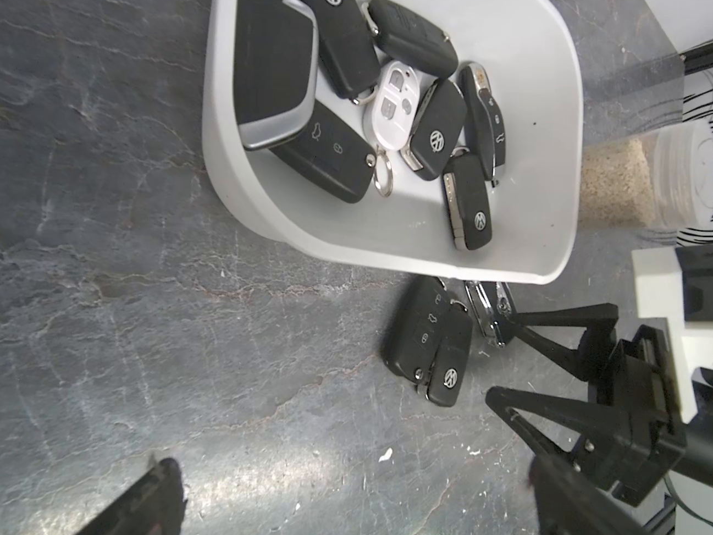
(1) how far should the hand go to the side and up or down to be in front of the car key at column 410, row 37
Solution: 3 centimeters right and 10 centimeters up in the gripper's frame.
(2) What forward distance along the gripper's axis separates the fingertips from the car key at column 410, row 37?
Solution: The car key at column 410, row 37: 19 centimeters.
